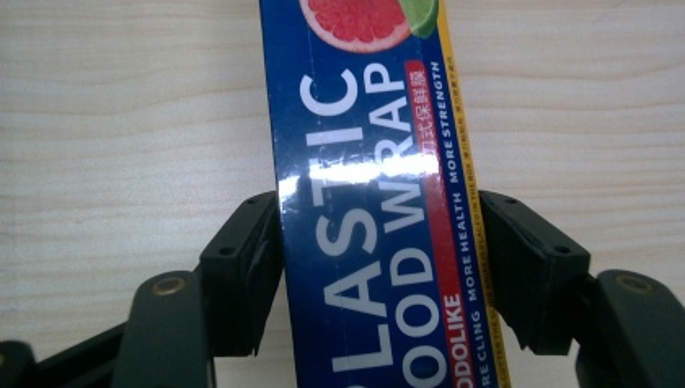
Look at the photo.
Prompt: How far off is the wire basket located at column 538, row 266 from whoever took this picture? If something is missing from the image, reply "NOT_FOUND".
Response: NOT_FOUND

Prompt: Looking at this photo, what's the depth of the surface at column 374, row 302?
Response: 7.3 cm, roughly.

